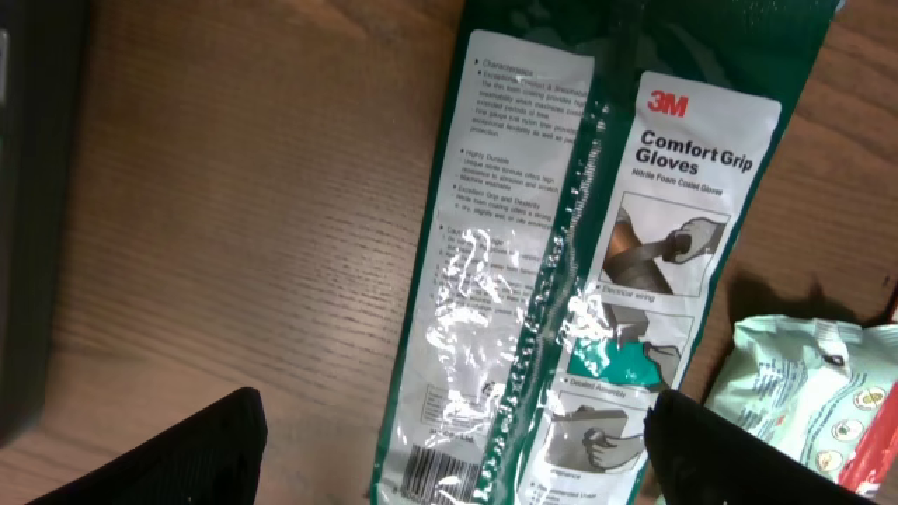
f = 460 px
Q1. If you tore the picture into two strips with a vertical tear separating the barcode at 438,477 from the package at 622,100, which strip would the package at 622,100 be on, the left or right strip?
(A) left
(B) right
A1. (B)

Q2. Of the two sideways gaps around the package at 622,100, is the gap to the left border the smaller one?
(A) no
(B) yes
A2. (A)

